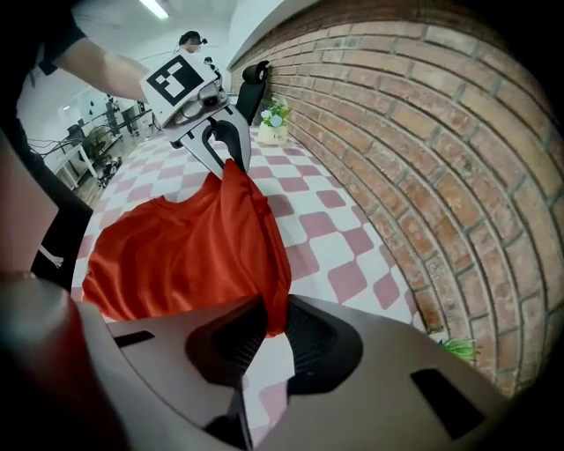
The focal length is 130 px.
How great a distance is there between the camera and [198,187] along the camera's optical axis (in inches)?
11.92

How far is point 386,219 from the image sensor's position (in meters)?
0.29

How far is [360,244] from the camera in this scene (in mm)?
288

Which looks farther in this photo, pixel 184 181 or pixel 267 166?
pixel 267 166

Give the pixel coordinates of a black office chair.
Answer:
(253, 77)

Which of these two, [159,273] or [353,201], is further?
[353,201]

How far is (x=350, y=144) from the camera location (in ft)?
1.09

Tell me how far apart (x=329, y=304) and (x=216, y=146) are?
22.94 inches

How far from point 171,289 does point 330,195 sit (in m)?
0.41

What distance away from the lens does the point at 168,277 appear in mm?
157

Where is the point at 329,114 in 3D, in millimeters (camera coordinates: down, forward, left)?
(-405, 361, -178)

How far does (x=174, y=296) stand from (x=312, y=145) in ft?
2.07

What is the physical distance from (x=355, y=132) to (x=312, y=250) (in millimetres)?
363

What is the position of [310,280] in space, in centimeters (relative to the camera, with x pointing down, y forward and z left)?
(8.9, 22.4, -5.8)

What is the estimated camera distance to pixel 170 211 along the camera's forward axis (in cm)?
22.9

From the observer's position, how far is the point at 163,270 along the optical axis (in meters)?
0.16

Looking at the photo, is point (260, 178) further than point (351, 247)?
Yes

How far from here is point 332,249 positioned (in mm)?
267
